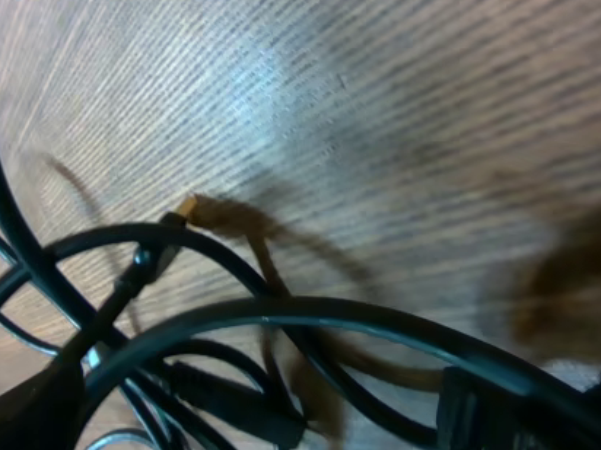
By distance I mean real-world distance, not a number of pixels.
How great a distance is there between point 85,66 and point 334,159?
10.8cm

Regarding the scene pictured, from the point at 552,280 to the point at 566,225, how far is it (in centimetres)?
1.2

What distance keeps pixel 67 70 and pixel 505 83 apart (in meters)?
0.156

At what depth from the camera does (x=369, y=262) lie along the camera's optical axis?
118 mm

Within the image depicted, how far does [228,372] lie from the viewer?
0.174 meters

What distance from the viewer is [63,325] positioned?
272 mm

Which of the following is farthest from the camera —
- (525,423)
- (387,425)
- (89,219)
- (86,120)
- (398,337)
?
(89,219)

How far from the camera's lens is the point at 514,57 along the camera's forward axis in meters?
0.084

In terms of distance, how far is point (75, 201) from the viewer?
20.6 cm

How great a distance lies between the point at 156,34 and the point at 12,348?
0.340 metres

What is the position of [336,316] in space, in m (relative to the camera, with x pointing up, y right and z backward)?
(-0.019, 0.007, -0.101)

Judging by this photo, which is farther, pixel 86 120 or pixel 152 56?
pixel 86 120

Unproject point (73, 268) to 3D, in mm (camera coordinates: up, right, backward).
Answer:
(-22, -116, -234)

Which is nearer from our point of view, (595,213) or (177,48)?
(595,213)

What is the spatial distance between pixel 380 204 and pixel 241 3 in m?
0.060

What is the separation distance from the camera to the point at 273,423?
147mm

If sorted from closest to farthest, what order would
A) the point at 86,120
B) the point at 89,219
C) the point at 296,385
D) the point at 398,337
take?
the point at 398,337 < the point at 296,385 < the point at 86,120 < the point at 89,219

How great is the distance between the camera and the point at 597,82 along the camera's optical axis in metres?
0.078

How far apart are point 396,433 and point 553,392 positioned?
0.177ft

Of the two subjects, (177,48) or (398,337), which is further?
(177,48)

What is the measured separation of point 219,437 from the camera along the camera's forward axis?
0.460ft

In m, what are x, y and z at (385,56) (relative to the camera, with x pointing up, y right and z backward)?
(0.035, 0.017, -0.097)

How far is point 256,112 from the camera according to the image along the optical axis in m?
0.124
